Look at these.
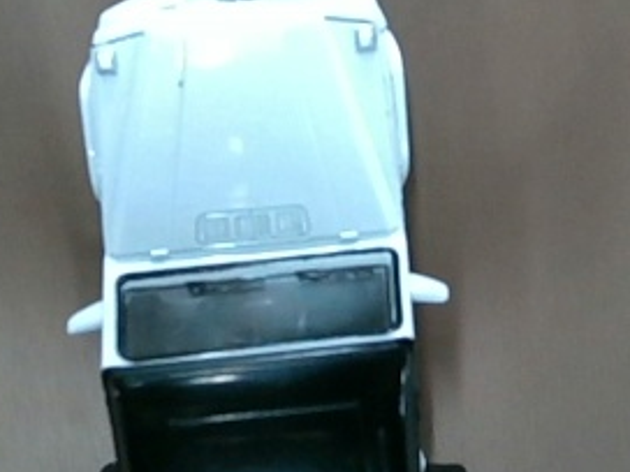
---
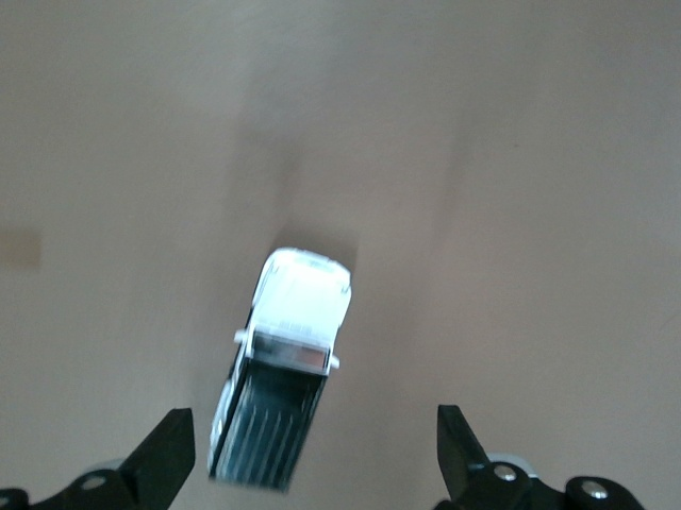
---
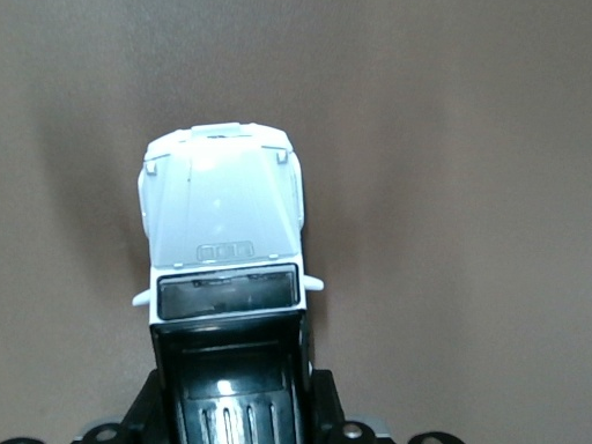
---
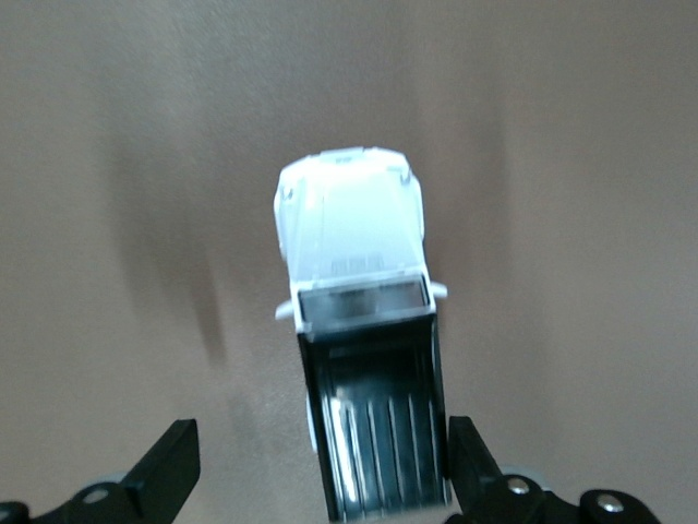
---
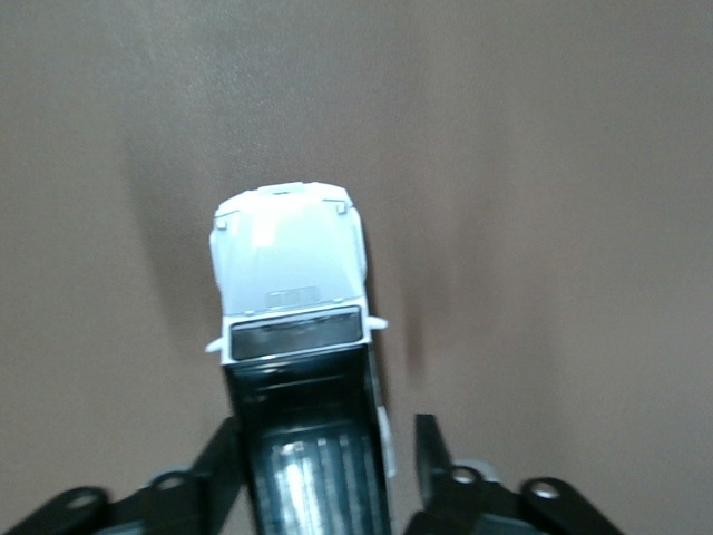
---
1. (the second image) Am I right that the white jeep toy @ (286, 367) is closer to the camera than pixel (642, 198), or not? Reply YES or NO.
YES
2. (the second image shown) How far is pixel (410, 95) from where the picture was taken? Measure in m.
Estimated at 0.236 m.
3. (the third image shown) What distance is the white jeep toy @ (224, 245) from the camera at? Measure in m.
Approximately 0.131 m.
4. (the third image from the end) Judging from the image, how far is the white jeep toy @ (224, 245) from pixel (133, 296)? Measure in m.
Straight line: 0.056 m.
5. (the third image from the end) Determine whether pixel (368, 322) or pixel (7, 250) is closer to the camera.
Pixel (7, 250) is nearer the lens.
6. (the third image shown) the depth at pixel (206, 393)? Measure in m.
Roughly 0.126 m from the viewpoint.
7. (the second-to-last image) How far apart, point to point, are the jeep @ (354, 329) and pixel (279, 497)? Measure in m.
It's about 0.117 m.
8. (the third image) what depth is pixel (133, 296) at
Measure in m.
Around 0.165 m.
